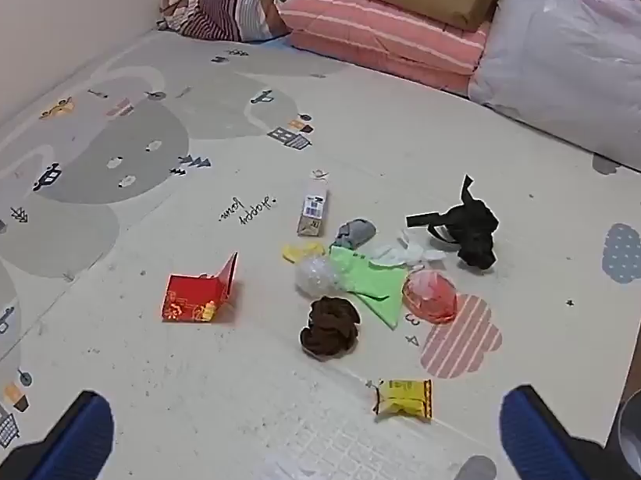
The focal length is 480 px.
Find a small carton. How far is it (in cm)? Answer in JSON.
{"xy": [313, 211], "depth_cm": 81.6}
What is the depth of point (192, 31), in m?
1.469
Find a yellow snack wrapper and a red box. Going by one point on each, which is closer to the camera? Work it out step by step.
Yellow snack wrapper: at (405, 399), depth ≈ 61.2 cm
Red box: at (202, 293), depth ≈ 76.8 cm
Comparison: 61.2 < 76.8
Closer to the camera: yellow snack wrapper
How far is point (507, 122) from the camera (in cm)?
102.5
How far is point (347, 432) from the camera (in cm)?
61.5
